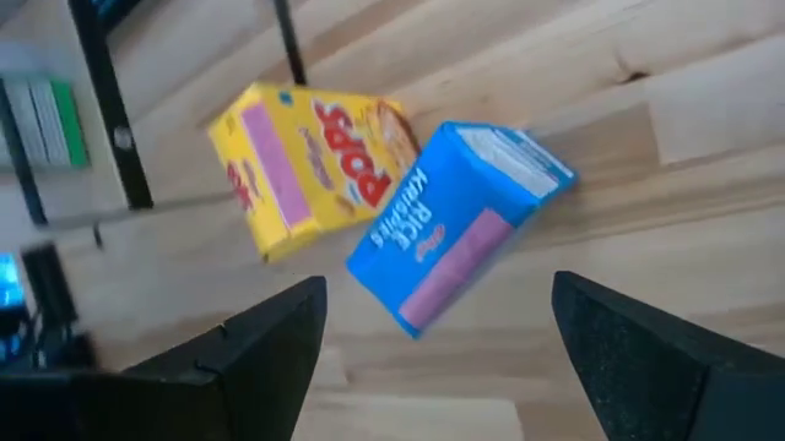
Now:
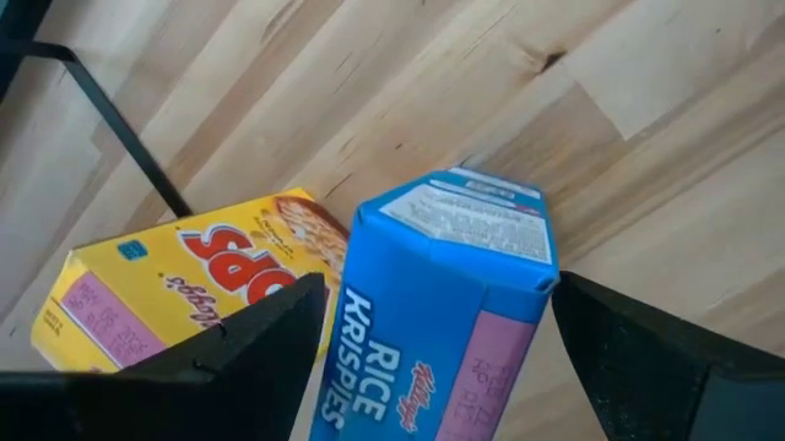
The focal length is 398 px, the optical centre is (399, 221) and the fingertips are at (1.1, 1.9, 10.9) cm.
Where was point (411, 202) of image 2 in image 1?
[475, 134]
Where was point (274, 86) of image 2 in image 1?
[408, 13]
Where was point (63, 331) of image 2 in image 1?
[234, 134]
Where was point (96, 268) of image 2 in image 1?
[265, 101]
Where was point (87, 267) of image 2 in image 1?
[260, 97]
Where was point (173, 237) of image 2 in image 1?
[309, 100]
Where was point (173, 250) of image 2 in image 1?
[307, 109]
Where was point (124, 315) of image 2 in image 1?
[273, 136]
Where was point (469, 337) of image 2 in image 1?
[473, 220]
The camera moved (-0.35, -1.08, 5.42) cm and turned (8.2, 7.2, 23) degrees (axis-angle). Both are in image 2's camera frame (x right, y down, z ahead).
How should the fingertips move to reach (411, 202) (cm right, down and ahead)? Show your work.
Same point in image 1: (475, 134)
Lens distortion: small
With the camera's turn undone = (475, 134) rotated by (-8.2, -7.2, -23) degrees = (397, 179)
Disparity in y = 179 - 202 = -23 px
Pixels from centre = 179 - 221 = -42 px
Depth = (focal length * move down - pixels from centre * move ahead) / disparity = (398 * (-1.08) - (-42) * 5.42) / (-23) = (-429.84 - (-227.64)) / (-23) = -202.2 / (-23) = 8.8 cm
Right of the camera = (x - centre x) * depth / focal length = (411 - 399) * 8.8 / 398 = 0.3 cm
Down from the camera = (y - centre y) * depth / focal length = (202 - 221) * 8.8 / 398 = -0.4 cm
From the fingertips = (right, down, depth) - fingertips = (0.3, -0.4, 8.8) - (1.1, 1.9, 10.9) = (-0.8, -2.3, -2.1) cm
Between the fingers? no
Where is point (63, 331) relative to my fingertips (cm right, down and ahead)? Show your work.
Same point in image 1: (234, 134)
Lens distortion: small
With the camera's turn undone = (234, 134) rotated by (-8.2, -7.2, -23) degrees = (164, 272)
Disparity in x = 164 - 63 = 101 px
Pixels from centre = 164 - 399 = -235 px
Depth = (focal length * move right - pixels from centre * move ahead) / disparity = (398 * (-0.35) - (-235) * 5.42) / 101 = (-139.3 - (-1273.7)) / 101 = 1134.4 / 101 = 11.2 cm
Right of the camera ≈ -9.6 cm
Down from the camera ≈ 3.2 cm
From the fingertips = (right, down, depth) - fingertips = (-9.6, 3.2, 11.2) - (1.1, 1.9, 10.9) = (-10.7, 1.3, 0.3) cm
Between the fingers? no
